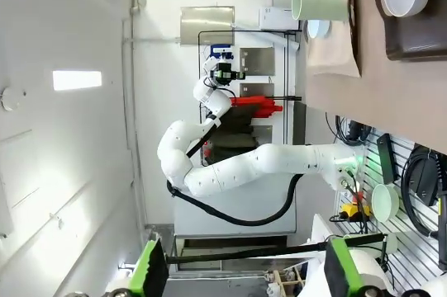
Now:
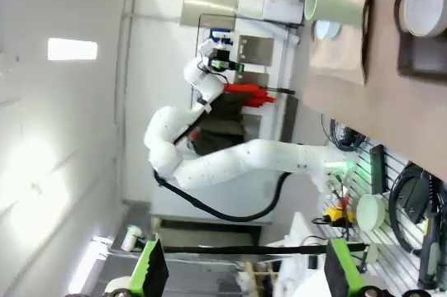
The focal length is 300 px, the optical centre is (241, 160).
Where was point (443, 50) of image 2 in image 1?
[427, 28]
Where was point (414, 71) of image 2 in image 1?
[403, 53]
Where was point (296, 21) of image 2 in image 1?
[293, 27]
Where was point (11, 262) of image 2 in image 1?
[35, 293]
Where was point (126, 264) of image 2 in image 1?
hidden
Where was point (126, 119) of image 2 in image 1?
[139, 143]
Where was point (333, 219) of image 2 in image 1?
[350, 215]
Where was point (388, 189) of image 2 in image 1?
[399, 176]
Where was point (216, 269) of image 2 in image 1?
[246, 283]
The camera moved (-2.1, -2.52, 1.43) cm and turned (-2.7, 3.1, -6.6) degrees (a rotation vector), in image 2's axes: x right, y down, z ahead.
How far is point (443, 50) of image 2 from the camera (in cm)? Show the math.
Match in image 1: (427, 28)
Lens distortion: too large to triangulate
Depth ≈ 42.2 cm
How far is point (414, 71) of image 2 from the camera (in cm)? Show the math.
Match in image 1: (403, 53)
Lens distortion: too large to triangulate
Depth ≈ 50.5 cm
